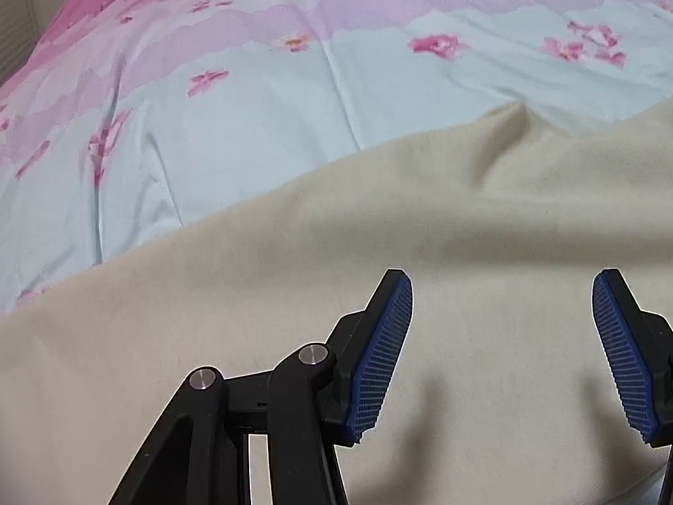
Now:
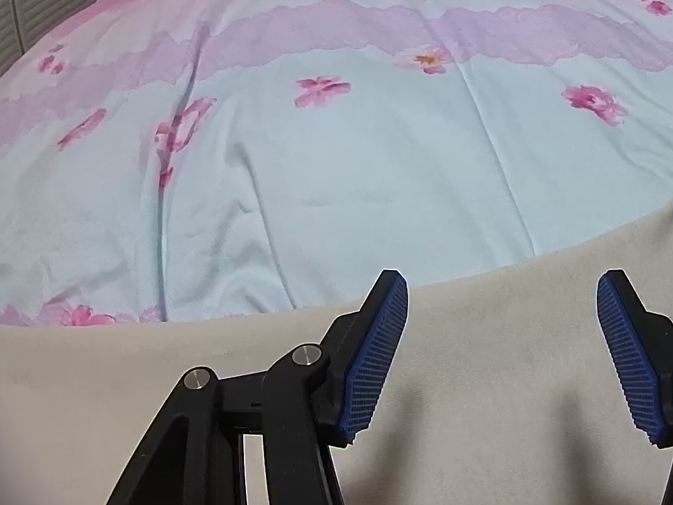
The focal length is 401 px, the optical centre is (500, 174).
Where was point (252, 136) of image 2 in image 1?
[159, 125]
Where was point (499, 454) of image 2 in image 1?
[324, 315]
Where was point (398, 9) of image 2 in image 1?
[278, 8]
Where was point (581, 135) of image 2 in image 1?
[420, 72]
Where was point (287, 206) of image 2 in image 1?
[184, 167]
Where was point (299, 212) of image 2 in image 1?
[191, 169]
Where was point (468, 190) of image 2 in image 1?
[316, 129]
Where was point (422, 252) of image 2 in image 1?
[278, 178]
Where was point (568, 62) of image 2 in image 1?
[420, 20]
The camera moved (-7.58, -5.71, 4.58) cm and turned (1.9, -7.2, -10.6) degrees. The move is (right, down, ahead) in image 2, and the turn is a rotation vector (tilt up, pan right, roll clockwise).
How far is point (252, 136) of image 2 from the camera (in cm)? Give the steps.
Same point in image 1: (159, 125)
Lens distortion: too large to triangulate
Estimated depth: about 24.4 cm
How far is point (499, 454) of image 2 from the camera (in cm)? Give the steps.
Same point in image 1: (324, 315)
Lens distortion: too large to triangulate
Estimated depth: about 13.9 cm
